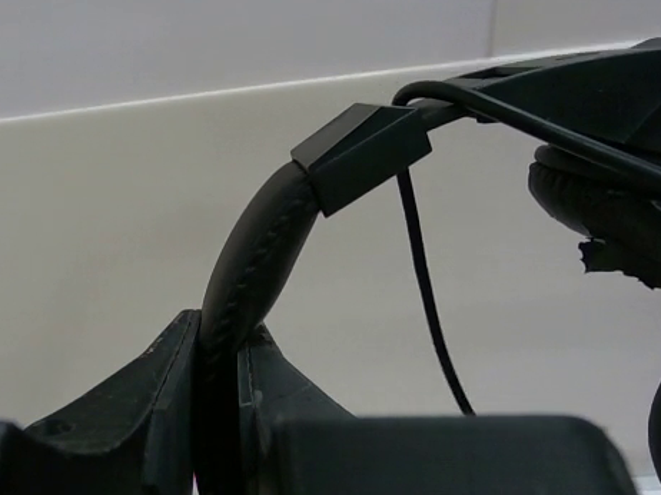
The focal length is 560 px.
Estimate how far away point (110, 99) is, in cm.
47.5
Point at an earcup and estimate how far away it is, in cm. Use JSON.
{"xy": [645, 239], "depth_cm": 11.9}
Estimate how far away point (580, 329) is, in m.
0.597
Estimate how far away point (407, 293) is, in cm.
56.8
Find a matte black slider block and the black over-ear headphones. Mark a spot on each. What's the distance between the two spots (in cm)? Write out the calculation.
Matte black slider block: pixel (372, 140), depth ~ 11.0 cm
Black over-ear headphones: pixel (617, 115), depth ~ 11.4 cm
Gap in the image plane ~ 5.2 cm
Depth gap = 11.4 - 11.0 = 0.4 cm
Distance = sqrt(gap in the image plane**2 + depth gap**2) = sqrt(5.2**2 + 0.4**2) = 5.2 cm
